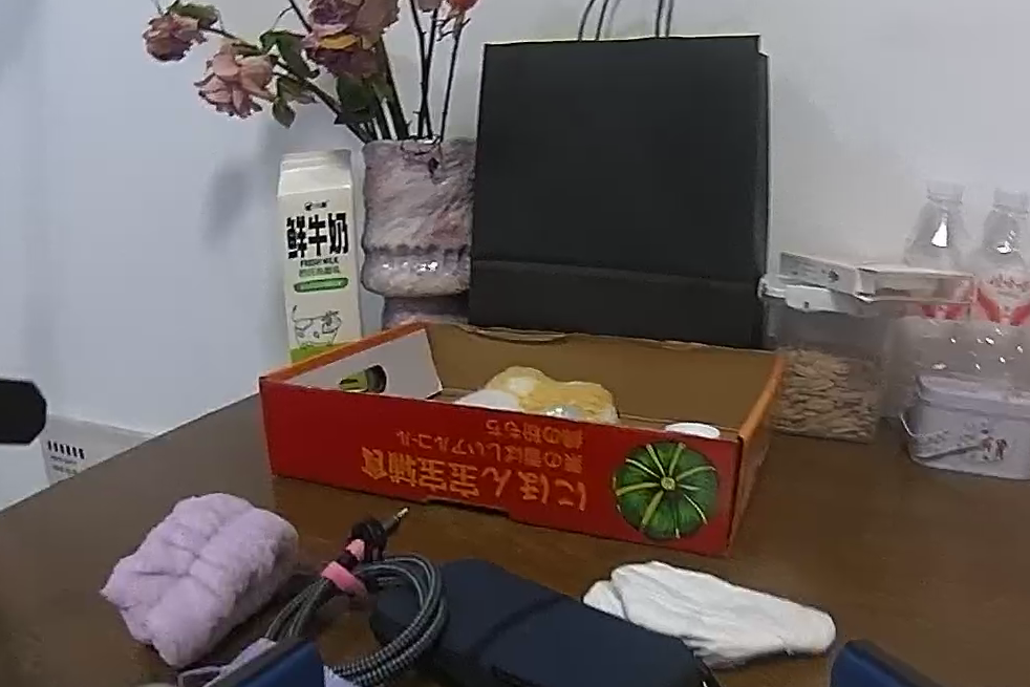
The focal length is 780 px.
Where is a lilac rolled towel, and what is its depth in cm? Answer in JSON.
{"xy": [201, 577], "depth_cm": 31.9}
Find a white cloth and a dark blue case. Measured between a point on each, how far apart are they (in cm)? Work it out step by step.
White cloth: at (710, 608), depth ≈ 34.7 cm
Dark blue case: at (558, 656), depth ≈ 29.3 cm
Offset in the image plane ≈ 6.8 cm
Depth offset = 34.7 − 29.3 = 5.4 cm
Straight-line distance = √(offset in the image plane² + depth offset²) = √(6.8² + 5.4²) = 8.7 cm
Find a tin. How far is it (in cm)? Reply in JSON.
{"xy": [972, 425], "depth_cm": 54.9}
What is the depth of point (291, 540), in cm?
36.5
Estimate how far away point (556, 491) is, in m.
0.449
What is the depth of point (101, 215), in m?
0.979
